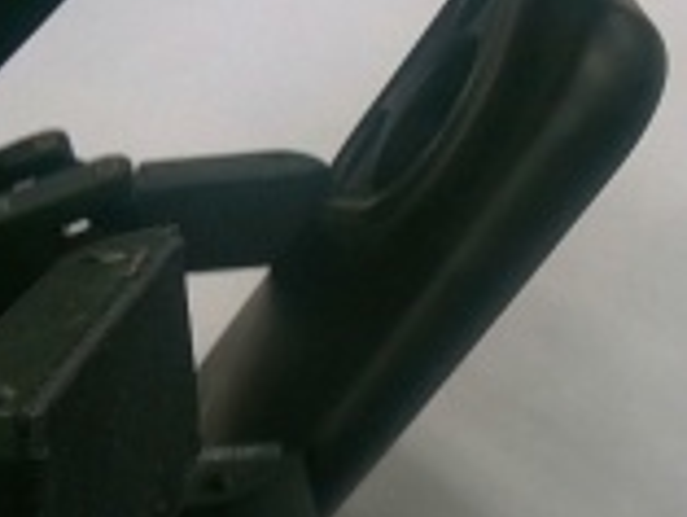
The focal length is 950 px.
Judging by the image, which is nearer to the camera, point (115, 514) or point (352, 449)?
point (115, 514)

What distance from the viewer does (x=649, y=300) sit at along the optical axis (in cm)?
24.1

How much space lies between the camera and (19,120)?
473 millimetres

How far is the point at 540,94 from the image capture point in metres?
0.127

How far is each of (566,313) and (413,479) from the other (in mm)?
61

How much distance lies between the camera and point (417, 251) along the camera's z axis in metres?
0.138

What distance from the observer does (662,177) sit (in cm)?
26.0

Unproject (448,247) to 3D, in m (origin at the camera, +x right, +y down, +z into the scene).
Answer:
(0.015, -0.001, 0.131)

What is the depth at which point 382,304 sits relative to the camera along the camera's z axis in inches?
5.51

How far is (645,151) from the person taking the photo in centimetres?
26.8

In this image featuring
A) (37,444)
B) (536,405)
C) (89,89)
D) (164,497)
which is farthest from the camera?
(89,89)

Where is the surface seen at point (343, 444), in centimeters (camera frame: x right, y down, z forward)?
(0.0, 2.7, 13.9)

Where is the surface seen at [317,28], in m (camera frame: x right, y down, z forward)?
(-0.009, -0.091, 0.388)

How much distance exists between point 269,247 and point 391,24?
0.186m

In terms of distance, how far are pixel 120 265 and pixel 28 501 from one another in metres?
0.031

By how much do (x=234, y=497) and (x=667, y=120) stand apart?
193 mm

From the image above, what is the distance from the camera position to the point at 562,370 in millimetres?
243

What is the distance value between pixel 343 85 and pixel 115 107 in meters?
0.124

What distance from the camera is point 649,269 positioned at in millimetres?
246

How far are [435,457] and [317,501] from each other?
11.5 cm

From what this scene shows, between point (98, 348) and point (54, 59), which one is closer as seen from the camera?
point (98, 348)

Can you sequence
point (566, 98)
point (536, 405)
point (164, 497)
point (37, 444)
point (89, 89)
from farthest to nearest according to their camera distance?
point (89, 89)
point (536, 405)
point (566, 98)
point (164, 497)
point (37, 444)

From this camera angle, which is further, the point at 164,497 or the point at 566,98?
the point at 566,98
